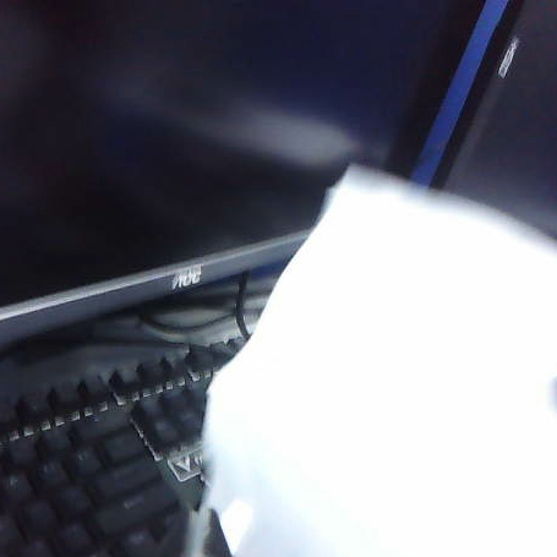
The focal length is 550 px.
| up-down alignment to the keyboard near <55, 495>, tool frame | 15 cm down |
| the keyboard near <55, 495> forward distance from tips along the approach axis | 14 cm |
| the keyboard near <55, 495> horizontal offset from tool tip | 10 cm left |
